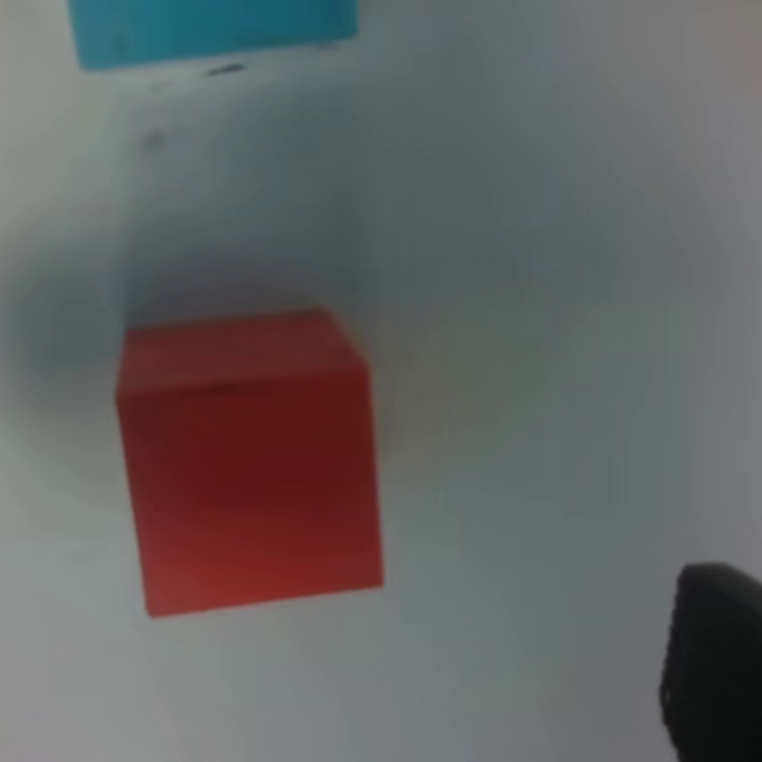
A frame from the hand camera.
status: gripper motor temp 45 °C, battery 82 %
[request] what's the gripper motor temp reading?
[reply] The gripper motor is at 45 °C.
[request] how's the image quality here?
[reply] Soft and a bit blurry, with dim, uneven lighting.
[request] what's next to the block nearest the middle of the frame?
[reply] A blue block, partly cut off by the top edge, is just above the red one in the view.
[request] I need the approach-axis distance from the fingertips to the red cube at 250,461.
[reply] 0.038 meters.
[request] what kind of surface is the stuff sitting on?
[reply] It's a plain, pale grey-white surface.
